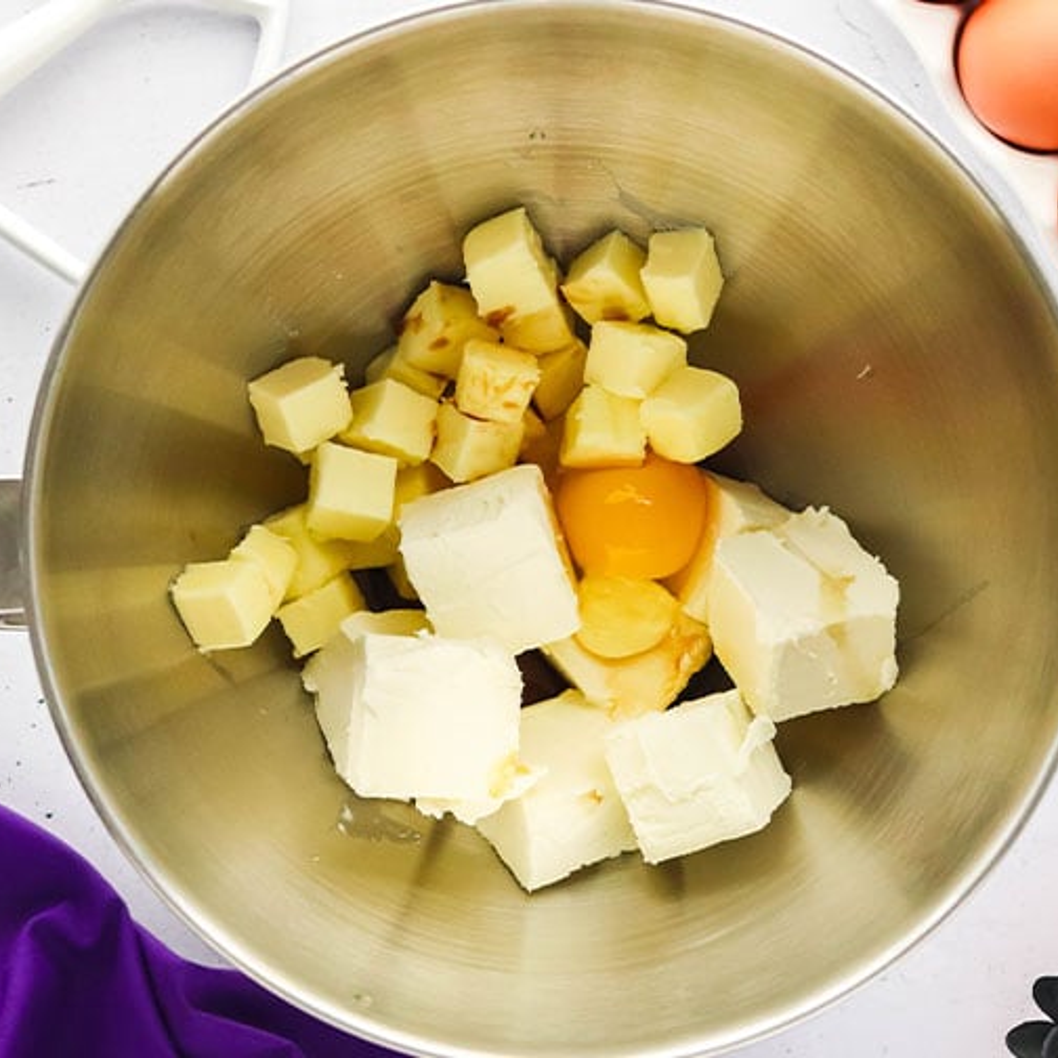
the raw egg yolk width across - 0.036m.
